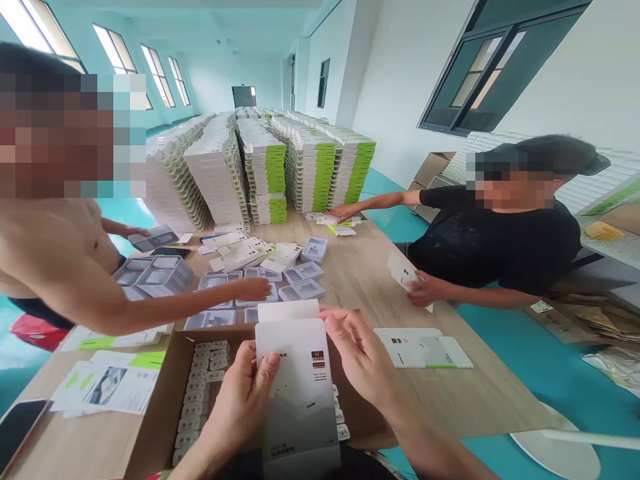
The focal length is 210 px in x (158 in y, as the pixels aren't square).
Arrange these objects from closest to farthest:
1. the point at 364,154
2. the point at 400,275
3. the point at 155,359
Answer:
the point at 155,359, the point at 400,275, the point at 364,154

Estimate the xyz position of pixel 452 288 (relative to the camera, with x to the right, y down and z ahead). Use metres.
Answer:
(0.384, 0.190, 0.701)

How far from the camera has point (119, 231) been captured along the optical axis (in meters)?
0.63

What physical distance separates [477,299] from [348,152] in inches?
34.31

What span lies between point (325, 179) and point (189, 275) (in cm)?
84.0

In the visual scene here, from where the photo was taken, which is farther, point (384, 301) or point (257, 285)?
point (384, 301)

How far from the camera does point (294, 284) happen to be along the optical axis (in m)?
0.74

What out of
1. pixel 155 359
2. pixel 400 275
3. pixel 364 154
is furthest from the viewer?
pixel 364 154

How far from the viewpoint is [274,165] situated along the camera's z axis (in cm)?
92.0

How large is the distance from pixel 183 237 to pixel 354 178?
0.92 metres

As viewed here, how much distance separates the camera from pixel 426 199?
1.12 metres

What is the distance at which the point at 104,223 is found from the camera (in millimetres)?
610

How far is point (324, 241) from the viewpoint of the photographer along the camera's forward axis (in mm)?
898

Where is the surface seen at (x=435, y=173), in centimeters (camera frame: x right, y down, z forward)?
(109.2, -87.2, 223.5)

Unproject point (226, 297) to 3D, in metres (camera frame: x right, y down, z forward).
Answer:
(-0.235, 0.191, 0.486)

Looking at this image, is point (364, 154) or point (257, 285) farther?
point (364, 154)

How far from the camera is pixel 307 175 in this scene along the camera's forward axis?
100.9 centimetres

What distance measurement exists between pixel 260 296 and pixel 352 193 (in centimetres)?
86.4

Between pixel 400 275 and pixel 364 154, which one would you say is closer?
pixel 400 275

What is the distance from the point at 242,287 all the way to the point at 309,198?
2.619 feet

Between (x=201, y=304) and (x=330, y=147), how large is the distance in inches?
37.29

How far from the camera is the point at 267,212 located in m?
1.02

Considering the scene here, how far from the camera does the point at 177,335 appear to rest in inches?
16.21
